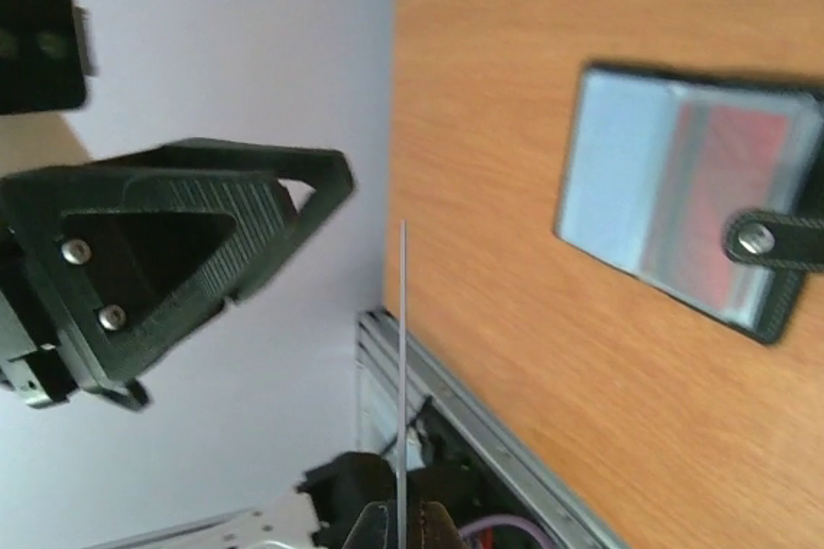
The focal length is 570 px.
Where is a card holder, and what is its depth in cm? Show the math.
Location: (704, 181)
Endpoints: (693, 307), (724, 78)
Size in pixels = √((724 − 693)² + (307 − 78)²) = 231 px
True size ≈ 10.2 cm
Distance = focal length × true size ÷ size in pixels = 570 × 10.2 ÷ 231 = 25.2 cm
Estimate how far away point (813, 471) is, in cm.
23.9
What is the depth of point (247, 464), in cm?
79.1
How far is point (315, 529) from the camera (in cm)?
42.5
